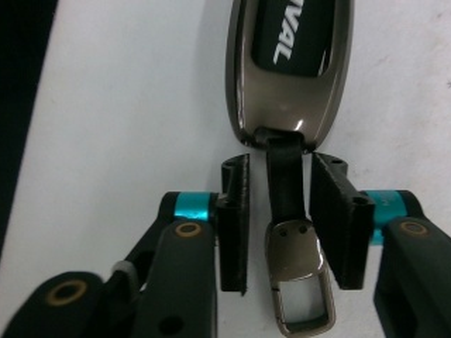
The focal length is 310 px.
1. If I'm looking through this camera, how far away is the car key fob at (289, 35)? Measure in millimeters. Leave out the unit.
102
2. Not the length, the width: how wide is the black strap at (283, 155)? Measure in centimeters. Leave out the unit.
1.1
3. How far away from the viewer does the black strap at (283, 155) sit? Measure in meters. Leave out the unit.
0.098
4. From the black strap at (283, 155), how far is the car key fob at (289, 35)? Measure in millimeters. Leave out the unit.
40
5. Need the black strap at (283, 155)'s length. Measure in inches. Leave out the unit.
1.1
